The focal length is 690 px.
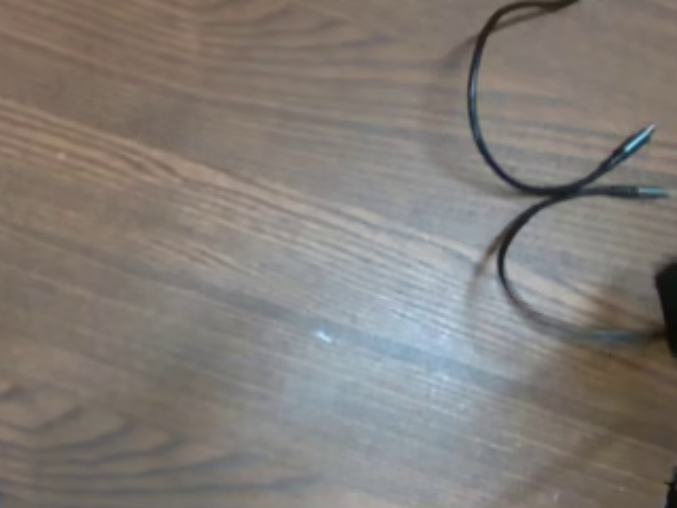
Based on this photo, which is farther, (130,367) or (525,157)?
(525,157)

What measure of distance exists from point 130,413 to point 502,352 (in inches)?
9.02

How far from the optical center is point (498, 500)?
1.355ft

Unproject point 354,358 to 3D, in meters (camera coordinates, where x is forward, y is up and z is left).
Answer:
(0.420, -0.064, -0.010)

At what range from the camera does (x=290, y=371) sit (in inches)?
16.37

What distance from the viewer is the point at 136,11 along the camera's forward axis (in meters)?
0.448

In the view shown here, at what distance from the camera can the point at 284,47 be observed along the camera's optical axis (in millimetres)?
453

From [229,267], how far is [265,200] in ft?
0.158

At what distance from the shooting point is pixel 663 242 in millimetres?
452

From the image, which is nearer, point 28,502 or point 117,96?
point 28,502

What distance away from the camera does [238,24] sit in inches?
17.85

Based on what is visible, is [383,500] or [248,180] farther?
[248,180]

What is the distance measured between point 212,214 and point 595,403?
26.7 centimetres

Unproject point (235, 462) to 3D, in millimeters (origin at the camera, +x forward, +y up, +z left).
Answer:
(404, -123, 61)

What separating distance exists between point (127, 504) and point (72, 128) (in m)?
0.231

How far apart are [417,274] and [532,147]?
0.383 feet

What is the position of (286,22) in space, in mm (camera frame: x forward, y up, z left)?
(457, 153, 34)

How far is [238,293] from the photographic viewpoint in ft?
1.382

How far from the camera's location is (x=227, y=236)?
427 mm

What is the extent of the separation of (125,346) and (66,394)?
44mm

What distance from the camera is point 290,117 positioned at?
445 mm
